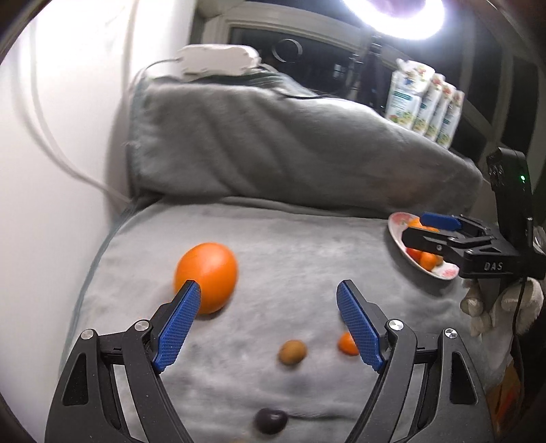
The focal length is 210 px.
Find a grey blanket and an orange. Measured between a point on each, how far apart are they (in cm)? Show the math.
Grey blanket: at (226, 374), depth ≈ 15.2 cm
Orange: at (209, 263), depth ≈ 18.8 cm
Offset in the image plane ≈ 10.1 cm
Depth offset = 18.8 - 15.2 = 3.6 cm
Distance = √(offset in the image plane² + depth offset²) = √(10.1² + 3.6²) = 10.7 cm
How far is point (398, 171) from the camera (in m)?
0.325
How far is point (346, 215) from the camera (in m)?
0.389
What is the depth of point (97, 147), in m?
0.196
